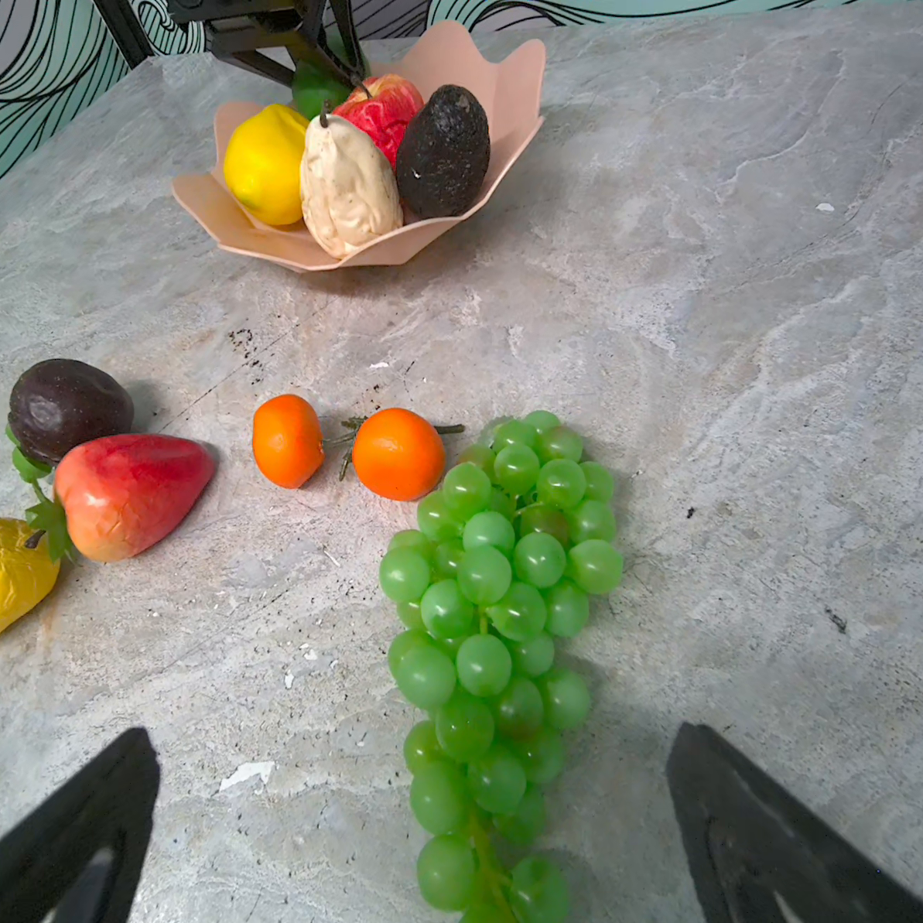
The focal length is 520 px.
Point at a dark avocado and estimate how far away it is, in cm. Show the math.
Position in the image: (445, 149)
Edges: (404, 138), (487, 169)
Size in pixels = sqrt((487 - 404)^2 + (169 - 138)^2) = 89 px
Real size: about 5.0 cm
Distance = focal length * real size / size in pixels = 520 * 5.0 / 89 = 29.2 cm
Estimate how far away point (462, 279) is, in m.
0.336
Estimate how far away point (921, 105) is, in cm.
33.1
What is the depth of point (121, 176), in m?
0.534
